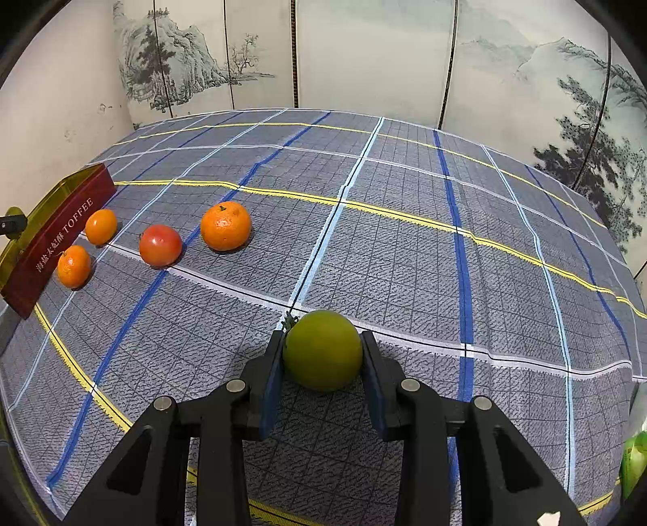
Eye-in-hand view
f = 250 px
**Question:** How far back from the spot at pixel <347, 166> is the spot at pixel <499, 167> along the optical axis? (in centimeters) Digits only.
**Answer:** 4.7

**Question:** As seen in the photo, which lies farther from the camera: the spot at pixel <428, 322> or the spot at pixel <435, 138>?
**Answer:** spot at pixel <435, 138>

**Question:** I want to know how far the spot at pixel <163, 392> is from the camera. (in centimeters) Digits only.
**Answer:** 10.5

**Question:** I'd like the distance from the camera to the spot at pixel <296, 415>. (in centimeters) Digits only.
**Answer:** 10.4

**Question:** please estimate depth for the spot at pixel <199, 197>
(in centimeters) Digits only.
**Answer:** 22.2

